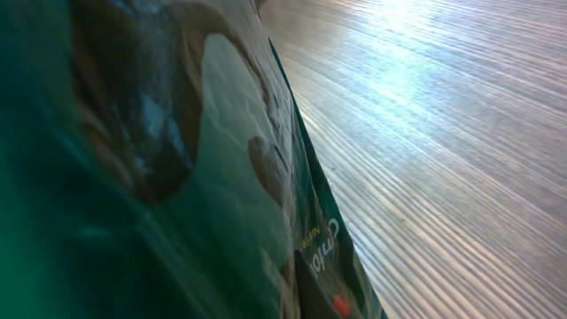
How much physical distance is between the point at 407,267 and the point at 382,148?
0.12 m

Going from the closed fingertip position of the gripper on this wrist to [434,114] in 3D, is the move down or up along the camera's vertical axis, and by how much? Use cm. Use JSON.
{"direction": "up", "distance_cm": 7.6}

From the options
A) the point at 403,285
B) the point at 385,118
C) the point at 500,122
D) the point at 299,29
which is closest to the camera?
the point at 500,122

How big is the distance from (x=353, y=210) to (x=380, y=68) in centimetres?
15.9

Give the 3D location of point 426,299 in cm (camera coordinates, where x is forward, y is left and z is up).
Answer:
(24.3, -12.4, -12.1)

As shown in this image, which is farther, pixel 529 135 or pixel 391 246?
pixel 391 246

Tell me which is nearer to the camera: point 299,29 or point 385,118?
point 385,118

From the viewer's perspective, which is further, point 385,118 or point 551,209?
point 385,118

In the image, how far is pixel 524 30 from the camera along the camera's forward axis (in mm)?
235

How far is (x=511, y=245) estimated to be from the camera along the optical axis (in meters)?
0.21

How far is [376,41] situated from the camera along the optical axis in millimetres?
329

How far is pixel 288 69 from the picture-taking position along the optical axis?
42.3 centimetres

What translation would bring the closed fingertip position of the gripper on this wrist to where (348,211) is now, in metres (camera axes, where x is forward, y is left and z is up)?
(0.216, -0.074, -0.022)

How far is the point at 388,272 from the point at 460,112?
16.1 centimetres

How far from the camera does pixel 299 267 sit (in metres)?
0.08

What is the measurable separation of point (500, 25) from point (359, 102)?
0.14 meters

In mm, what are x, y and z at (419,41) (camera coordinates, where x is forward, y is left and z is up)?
(295, -143, 122)

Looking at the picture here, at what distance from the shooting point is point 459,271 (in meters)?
0.23

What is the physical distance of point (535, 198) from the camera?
209mm

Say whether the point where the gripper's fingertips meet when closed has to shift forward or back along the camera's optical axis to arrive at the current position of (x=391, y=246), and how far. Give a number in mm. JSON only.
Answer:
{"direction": "forward", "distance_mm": 178}

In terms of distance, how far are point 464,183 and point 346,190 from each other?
11.3 centimetres

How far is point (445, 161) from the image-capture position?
0.26 meters

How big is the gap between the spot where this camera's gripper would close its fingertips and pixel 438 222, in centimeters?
20.8

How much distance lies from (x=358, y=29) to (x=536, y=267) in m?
0.29

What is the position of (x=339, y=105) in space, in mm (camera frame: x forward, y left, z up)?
(347, -71, 64)

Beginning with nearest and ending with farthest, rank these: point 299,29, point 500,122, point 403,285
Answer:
point 500,122
point 403,285
point 299,29

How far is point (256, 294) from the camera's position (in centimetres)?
6.5
